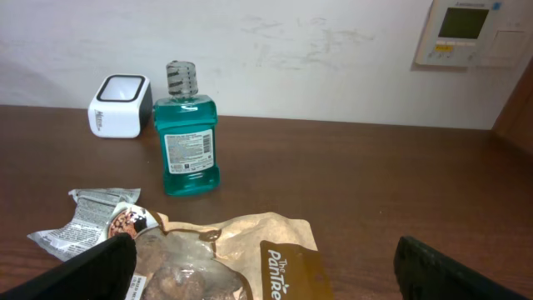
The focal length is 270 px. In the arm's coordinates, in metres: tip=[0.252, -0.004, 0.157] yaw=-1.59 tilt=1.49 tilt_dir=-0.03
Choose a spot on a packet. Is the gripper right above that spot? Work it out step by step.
Packet: at (246, 257)
Spot straight below the gripper: below the image
Error right in the image ≈ -0.010 m
Error up in the image ≈ 0.103 m
Image right, in the arm's axes = (cos(yaw), sin(yaw)) = (cos(-1.59), sin(-1.59)) = (-0.019, -1.000)
Image up, in the arm's axes = (-sin(yaw), cos(yaw)) = (1.000, -0.019)
Move = error right × image right + error up × image up = -0.010 × (-0.019, -1.000) + 0.103 × (1.000, -0.019) = (0.103, 0.008) m
Goal = tip + move = (0.252, -0.004) + (0.103, 0.008) = (0.355, 0.004) m
Distance to move = √(0.103² + 0.008²) = 0.103 m
Lined up (within 0.02 m)? 0.103 ≥ 0.02, so no
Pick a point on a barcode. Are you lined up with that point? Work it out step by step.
Barcode: at (208, 136)
Spot straight below the gripper: below the image
Error right in the image ≈ -0.068 m
Error up in the image ≈ 0.244 m
Image right, in the arm's axes = (cos(yaw), sin(yaw)) = (cos(-1.59), sin(-1.59)) = (-0.019, -1.000)
Image up, in the arm's axes = (-sin(yaw), cos(yaw)) = (1.000, -0.019)
Move = error right × image right + error up × image up = -0.068 × (-0.019, -1.000) + 0.244 × (1.000, -0.019) = (0.245, 0.063) m
Goal = tip + move = (0.252, -0.004) + (0.245, 0.063) = (0.497, 0.059) m
Distance to move = √(0.245² + 0.063²) = 0.253 m
Lined up (within 0.02 m)? 0.253 ≥ 0.02, so no
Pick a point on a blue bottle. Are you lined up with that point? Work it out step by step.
Blue bottle: at (186, 117)
Spot straight below the gripper: below the image
Error right in the image ≈ -0.090 m
Error up in the image ≈ 0.230 m
Image right, in the arm's axes = (cos(yaw), sin(yaw)) = (cos(-1.59), sin(-1.59)) = (-0.019, -1.000)
Image up, in the arm's axes = (-sin(yaw), cos(yaw)) = (1.000, -0.019)
Move = error right × image right + error up × image up = -0.090 × (-0.019, -1.000) + 0.230 × (1.000, -0.019) = (0.232, 0.086) m
Goal = tip + move = (0.252, -0.004) + (0.232, 0.086) = (0.484, 0.082) m
Distance to move = √(0.232² + 0.086²) = 0.247 m
Lined up (within 0.02 m)? 0.247 ≥ 0.02, so no
